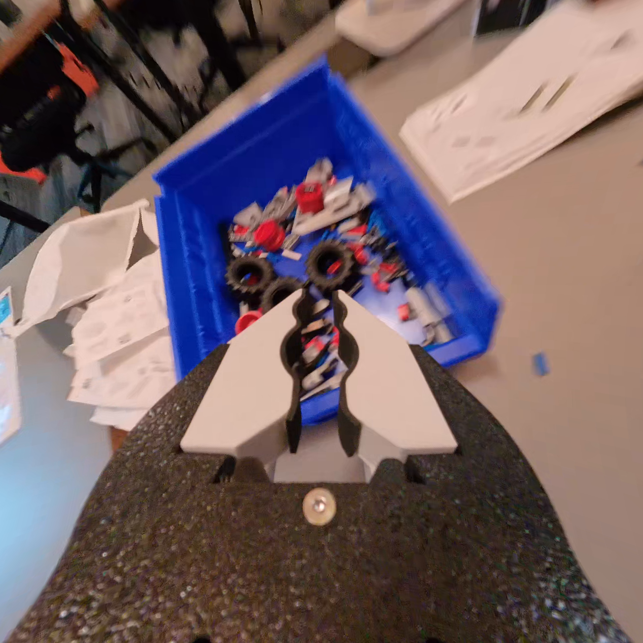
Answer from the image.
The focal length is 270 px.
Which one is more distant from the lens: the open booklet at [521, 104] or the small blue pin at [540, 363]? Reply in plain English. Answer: The open booklet is the more distant one.
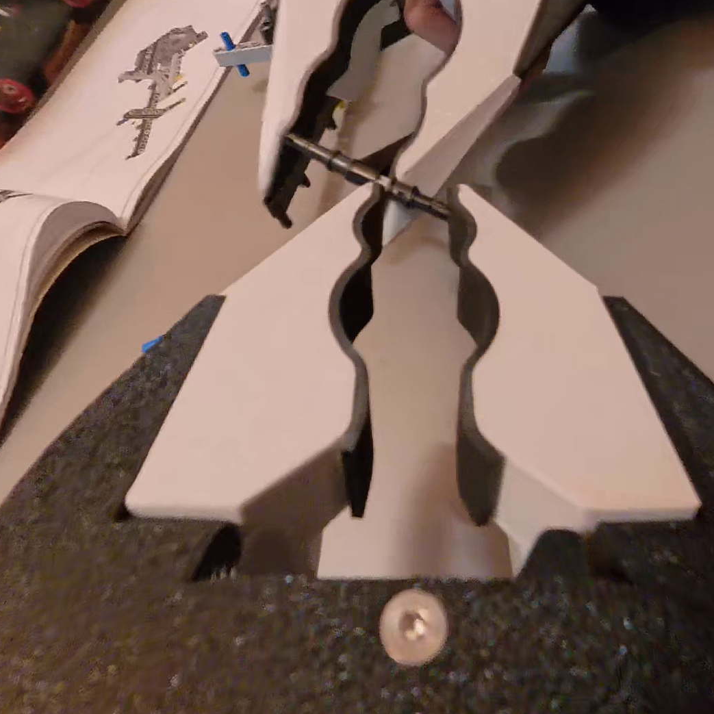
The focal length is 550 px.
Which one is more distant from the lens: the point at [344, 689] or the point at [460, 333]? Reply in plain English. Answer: The point at [460, 333] is the more distant one.
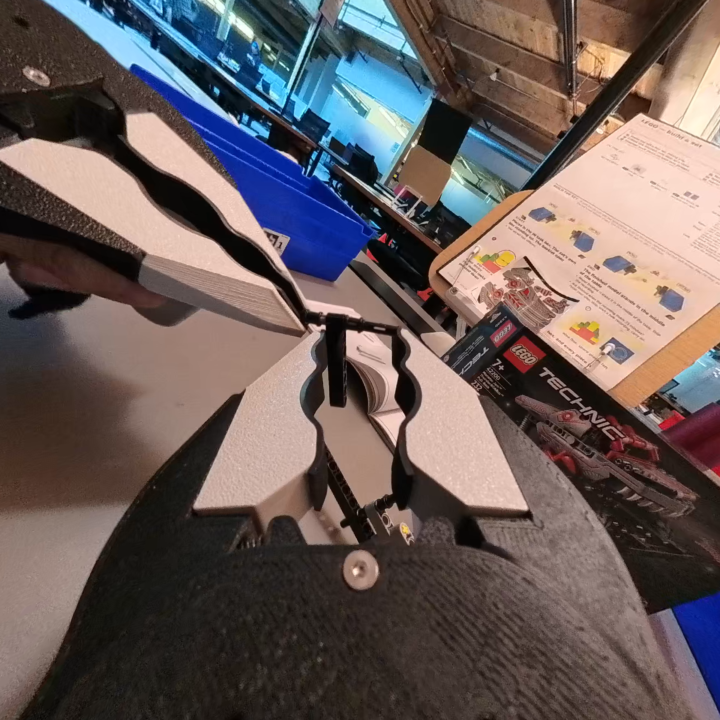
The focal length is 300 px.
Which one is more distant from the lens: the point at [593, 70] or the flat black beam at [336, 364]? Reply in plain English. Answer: The point at [593, 70] is the more distant one.
